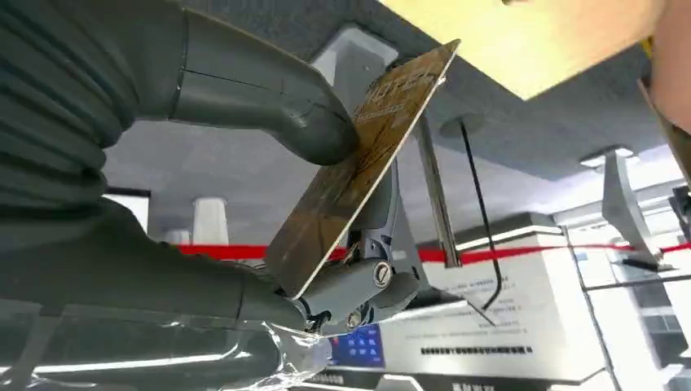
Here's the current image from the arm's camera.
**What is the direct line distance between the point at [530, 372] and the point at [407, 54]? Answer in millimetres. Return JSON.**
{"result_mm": 4250}

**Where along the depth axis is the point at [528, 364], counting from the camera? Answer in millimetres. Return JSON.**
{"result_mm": 4188}

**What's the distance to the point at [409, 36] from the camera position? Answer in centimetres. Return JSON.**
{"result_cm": 140.4}

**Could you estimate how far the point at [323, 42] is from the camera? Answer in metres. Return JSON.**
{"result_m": 1.375}

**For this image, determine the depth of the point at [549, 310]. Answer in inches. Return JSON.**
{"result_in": 161.9}

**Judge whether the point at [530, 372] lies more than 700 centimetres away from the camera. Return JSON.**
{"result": false}

